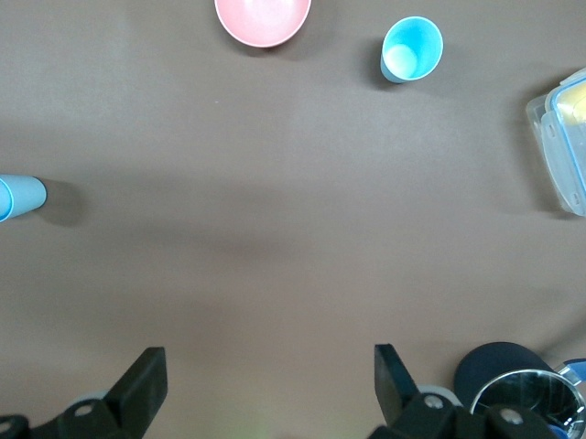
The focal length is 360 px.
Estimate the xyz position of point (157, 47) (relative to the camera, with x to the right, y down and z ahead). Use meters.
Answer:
(-0.218, -0.274, 0.554)

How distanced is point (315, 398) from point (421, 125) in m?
0.518

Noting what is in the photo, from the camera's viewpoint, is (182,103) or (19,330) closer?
(182,103)

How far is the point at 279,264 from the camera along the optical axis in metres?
0.611

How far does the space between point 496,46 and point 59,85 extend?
68.9cm

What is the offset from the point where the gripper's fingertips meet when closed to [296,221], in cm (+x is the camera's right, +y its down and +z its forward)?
(1.2, -5.8, 43.0)

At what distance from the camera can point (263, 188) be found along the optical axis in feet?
1.925

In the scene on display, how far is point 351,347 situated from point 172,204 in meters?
0.402

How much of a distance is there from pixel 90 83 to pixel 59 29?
0.300 feet

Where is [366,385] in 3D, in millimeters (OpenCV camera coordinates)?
(131, 302, 646)

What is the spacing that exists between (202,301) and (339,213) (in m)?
0.290

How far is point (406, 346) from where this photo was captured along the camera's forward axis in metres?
0.624

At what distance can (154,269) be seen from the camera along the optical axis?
63.1 cm

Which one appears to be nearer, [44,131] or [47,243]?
[44,131]

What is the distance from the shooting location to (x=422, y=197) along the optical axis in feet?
1.868

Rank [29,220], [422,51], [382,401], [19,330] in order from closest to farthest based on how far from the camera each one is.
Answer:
[382,401] < [422,51] < [29,220] < [19,330]

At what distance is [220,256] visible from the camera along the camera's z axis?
61.6 centimetres

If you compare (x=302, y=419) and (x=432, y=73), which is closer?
(x=432, y=73)

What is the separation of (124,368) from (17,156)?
16.90 inches

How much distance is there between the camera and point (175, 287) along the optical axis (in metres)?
0.635

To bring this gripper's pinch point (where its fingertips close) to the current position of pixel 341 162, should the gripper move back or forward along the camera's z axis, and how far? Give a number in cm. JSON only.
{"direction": "forward", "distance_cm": 40.4}

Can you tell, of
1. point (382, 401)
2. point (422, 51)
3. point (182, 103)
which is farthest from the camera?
point (182, 103)

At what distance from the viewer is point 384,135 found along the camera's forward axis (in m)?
0.555

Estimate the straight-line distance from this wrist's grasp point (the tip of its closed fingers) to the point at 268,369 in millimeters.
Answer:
537

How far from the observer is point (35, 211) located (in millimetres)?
626

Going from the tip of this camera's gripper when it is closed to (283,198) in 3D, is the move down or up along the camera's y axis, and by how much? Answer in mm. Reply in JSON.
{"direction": "up", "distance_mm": 98}

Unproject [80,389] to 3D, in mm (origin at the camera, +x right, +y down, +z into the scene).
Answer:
(-427, 335, 697)
